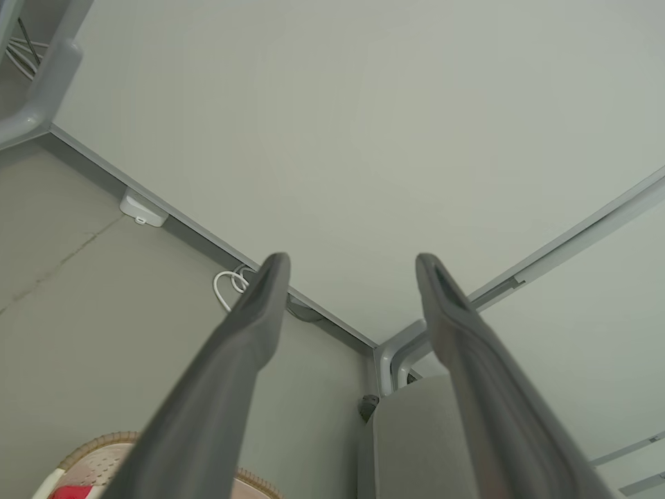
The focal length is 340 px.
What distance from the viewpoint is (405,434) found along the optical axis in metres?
0.639

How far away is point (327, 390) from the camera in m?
0.857

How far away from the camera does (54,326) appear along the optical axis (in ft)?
1.788

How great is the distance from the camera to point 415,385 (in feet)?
2.332

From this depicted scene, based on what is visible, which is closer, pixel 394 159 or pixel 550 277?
pixel 394 159

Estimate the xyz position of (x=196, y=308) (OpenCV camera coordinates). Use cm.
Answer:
(-28.4, 12.2, 74.4)

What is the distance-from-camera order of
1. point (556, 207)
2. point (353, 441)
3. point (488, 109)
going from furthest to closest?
point (353, 441) > point (556, 207) > point (488, 109)

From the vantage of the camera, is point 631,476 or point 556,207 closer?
point 556,207

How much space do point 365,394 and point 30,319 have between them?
2.442 feet

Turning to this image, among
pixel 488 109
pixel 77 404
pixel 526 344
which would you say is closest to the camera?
pixel 77 404

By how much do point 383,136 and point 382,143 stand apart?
0.015m

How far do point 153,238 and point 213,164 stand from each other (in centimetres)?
22.6

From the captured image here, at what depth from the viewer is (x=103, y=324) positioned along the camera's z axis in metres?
0.598

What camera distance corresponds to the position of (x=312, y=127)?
2.121 feet

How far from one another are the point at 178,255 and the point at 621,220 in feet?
3.334

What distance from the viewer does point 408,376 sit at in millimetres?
1038

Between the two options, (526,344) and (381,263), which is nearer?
(381,263)

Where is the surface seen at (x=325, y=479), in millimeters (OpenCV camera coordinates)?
(-13, 469, 699)

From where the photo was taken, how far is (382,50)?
56.1 cm

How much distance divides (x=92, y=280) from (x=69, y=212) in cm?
15.7

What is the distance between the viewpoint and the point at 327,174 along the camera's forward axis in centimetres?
70.0

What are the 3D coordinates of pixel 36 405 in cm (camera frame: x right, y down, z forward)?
(-39.3, 20.7, 47.3)

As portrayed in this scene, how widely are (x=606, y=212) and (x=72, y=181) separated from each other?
115.9 centimetres
